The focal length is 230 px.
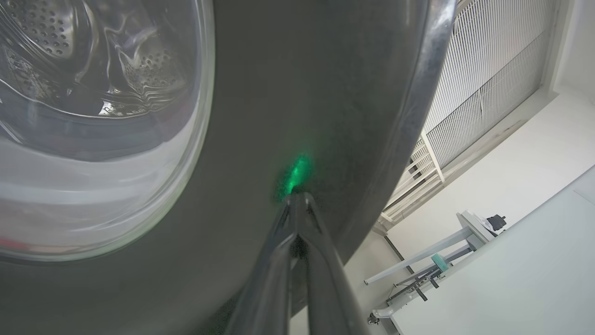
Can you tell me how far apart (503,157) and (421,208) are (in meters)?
0.82

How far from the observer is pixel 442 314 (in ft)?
3.23

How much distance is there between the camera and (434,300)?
1.03 metres

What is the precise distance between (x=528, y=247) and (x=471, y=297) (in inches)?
12.11

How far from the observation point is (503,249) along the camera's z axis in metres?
0.94

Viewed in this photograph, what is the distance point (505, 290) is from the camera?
2.873ft

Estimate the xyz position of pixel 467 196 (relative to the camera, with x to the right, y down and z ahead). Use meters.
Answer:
(1.504, 0.312, 1.991)

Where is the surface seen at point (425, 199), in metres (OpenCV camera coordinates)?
(1.243, 0.372, 2.217)

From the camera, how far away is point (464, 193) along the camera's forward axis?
2014 millimetres

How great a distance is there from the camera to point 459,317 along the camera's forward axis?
94.0 cm

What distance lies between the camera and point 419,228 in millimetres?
2143

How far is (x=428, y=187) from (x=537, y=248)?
55.08 inches

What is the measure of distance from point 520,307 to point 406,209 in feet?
4.82

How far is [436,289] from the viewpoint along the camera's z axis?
1.04 m

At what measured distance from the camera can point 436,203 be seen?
6.989ft

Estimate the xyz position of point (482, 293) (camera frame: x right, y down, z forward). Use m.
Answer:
(0.776, 0.559, 0.921)
